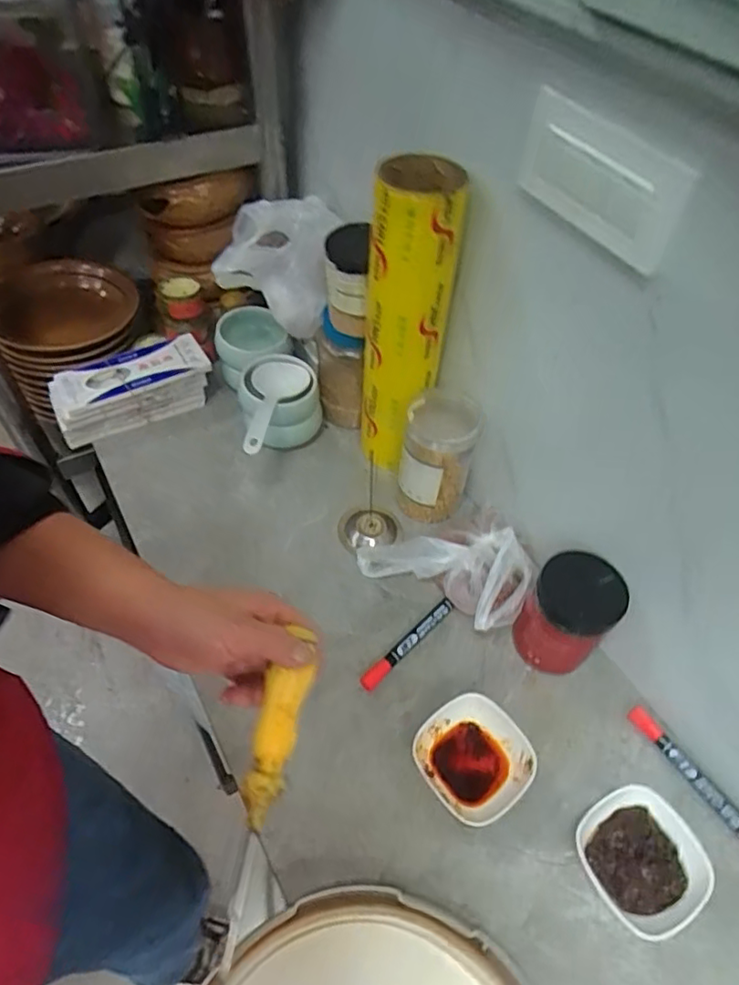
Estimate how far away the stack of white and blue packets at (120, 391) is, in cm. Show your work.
Edge pixels: (54, 415), (211, 363)
Real span ≈ 22.5 cm
Apparent span = √((211 − 54)² + (415 − 363)²) = 165 px
Focal length ≈ 600 px
Depth = focal length × real span ÷ apparent span = 600 × 22.5 ÷ 165 = 81.8 cm
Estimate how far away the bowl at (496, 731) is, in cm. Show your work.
Edge pixels: (435, 711), (513, 807)
Real span ≈ 11.5 cm
Apparent span = √((513 − 435)² + (807 − 711)²) = 124 px
Depth = focal length × real span ÷ apparent span = 600 × 11.5 ÷ 124 = 55.6 cm
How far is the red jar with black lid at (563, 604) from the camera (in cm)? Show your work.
Edge pixels: (609, 562), (522, 660)
Real span ≈ 13.2 cm
Apparent span = √((609 − 522)² + (660 − 562)²) = 131 px
Depth = focal length × real span ÷ apparent span = 600 × 13.2 ÷ 131 = 60.5 cm
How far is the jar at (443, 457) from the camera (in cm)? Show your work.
Edge pixels: (451, 394), (418, 521)
Real span ≈ 15.3 cm
Apparent span = √((451 − 418)² + (521 − 394)²) = 131 px
Depth = focal length × real span ÷ apparent span = 600 × 15.3 ÷ 131 = 70.1 cm
